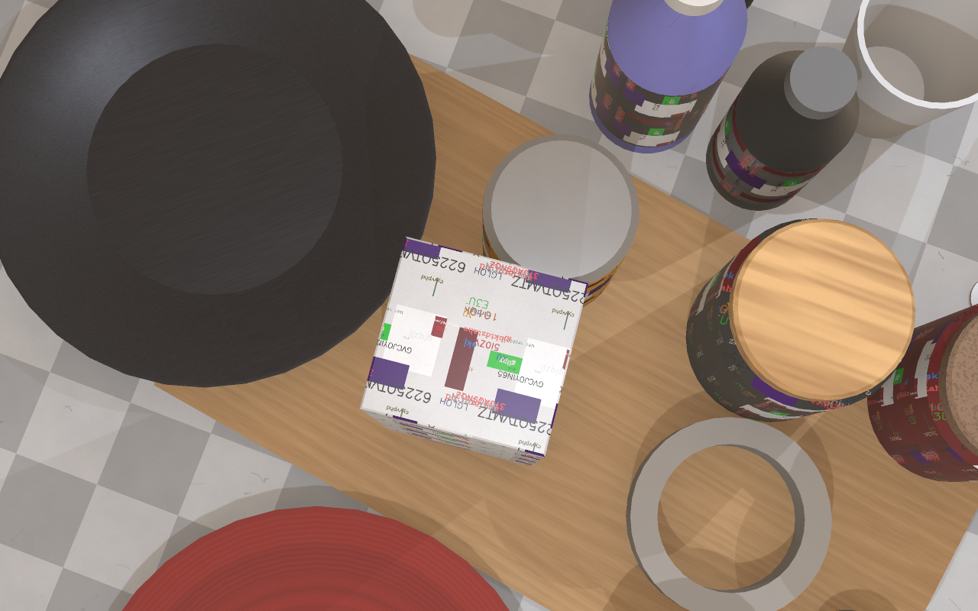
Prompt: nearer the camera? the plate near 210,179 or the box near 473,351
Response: box

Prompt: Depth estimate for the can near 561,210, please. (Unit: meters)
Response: 0.689

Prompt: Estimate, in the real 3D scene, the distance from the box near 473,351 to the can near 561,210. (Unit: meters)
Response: 0.122

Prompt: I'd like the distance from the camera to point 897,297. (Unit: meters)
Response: 0.659

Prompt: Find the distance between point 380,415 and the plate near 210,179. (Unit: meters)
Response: 0.244

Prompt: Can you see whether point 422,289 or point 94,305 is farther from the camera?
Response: point 94,305

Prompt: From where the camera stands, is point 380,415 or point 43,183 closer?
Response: point 380,415

